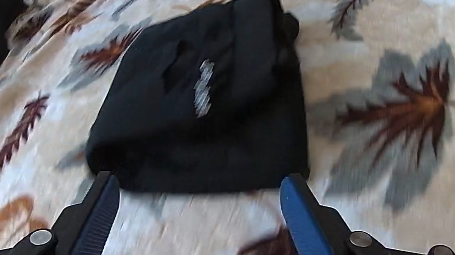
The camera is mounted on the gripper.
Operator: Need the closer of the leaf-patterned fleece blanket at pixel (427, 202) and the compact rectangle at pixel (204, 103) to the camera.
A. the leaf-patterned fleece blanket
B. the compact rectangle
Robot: A.
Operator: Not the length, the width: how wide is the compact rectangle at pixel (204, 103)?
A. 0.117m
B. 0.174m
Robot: B.
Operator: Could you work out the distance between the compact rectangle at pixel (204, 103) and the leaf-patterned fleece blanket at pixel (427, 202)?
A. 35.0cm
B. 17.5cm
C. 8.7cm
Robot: B.
